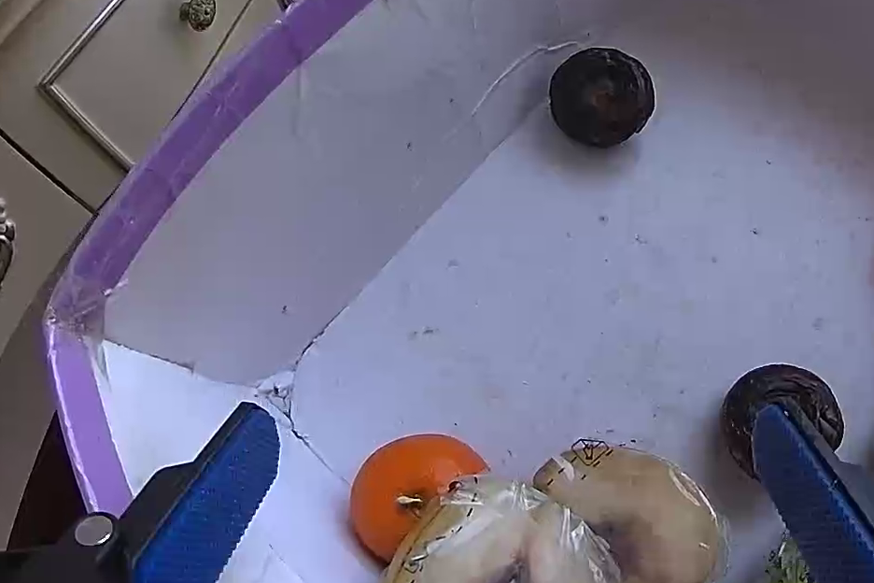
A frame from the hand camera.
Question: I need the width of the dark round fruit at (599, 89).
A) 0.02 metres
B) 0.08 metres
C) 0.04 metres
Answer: C

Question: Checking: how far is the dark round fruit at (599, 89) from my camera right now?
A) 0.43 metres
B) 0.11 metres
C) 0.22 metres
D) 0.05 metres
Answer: C

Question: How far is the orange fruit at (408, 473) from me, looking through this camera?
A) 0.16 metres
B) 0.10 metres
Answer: A

